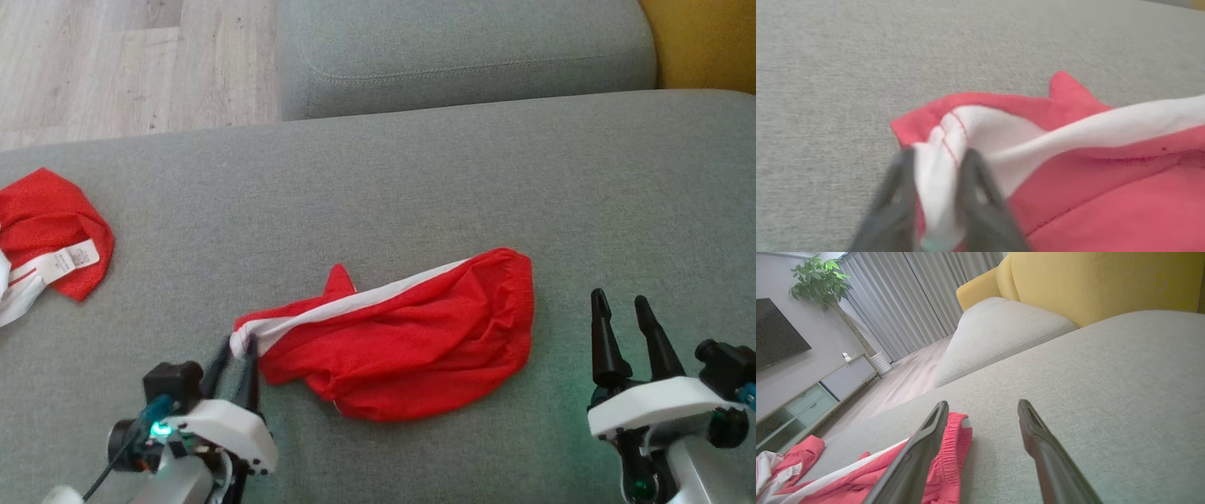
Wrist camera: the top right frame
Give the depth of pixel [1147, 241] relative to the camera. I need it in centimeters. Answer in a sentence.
From where the picture was taken, pixel [1147, 241] is about 11.7 cm away.
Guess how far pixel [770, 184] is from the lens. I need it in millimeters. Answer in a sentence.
The distance between the lens and pixel [770, 184] is 141 mm.
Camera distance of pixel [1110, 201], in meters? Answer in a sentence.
Pixel [1110, 201] appears at a camera distance of 0.129 m.
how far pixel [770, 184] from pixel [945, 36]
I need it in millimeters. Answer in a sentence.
The distance of pixel [770, 184] from pixel [945, 36] is about 157 mm.
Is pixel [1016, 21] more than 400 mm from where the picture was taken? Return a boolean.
False
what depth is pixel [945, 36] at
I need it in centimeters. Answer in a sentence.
The distance between the lens and pixel [945, 36] is 25.6 cm.
